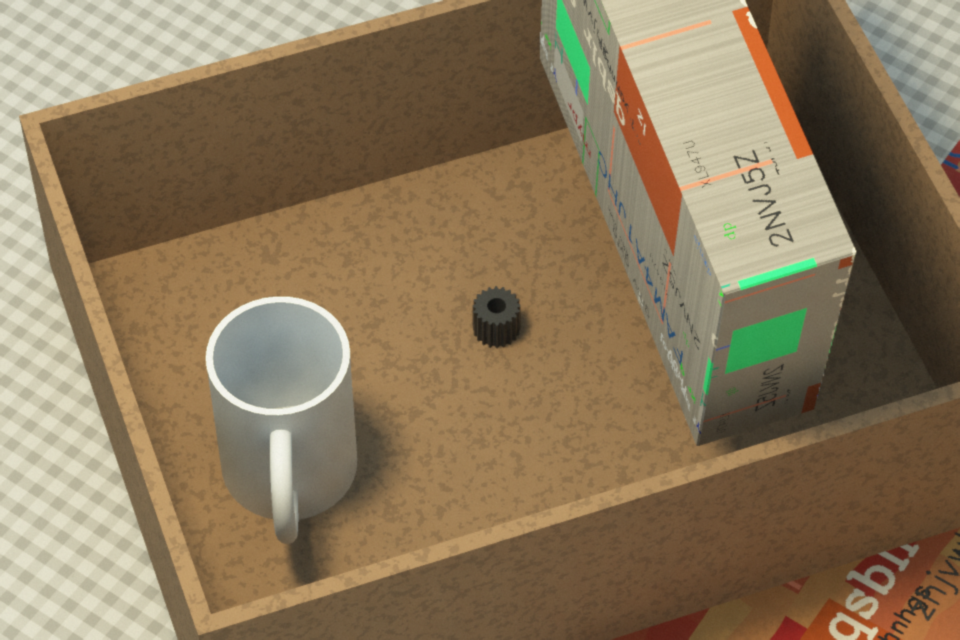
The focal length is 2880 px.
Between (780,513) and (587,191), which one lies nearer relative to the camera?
(780,513)

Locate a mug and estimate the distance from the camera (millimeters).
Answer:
(286,443), 1307 millimeters

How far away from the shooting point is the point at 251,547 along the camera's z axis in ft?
4.49

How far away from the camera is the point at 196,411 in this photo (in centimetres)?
141.3

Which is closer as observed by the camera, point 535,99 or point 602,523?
point 602,523

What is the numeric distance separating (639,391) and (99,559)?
27.6 cm

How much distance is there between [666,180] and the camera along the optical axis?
1214 millimetres

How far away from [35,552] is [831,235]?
0.43 metres

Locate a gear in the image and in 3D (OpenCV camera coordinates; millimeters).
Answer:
(496, 317), at (8, -1, 1420)

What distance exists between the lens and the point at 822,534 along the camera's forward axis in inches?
52.46

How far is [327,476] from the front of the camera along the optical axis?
135.8 cm

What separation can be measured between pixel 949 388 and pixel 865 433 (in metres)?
0.04

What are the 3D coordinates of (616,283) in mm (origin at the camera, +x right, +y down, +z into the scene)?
(69, -18, 1457)

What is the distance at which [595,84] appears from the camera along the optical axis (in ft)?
4.25

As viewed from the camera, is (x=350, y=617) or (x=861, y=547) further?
(x=861, y=547)

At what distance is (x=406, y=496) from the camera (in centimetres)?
138.4

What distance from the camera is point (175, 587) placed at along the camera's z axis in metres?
1.26

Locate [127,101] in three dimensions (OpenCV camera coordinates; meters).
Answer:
(-0.169, -0.105, 1.378)

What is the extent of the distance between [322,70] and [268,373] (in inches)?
6.00
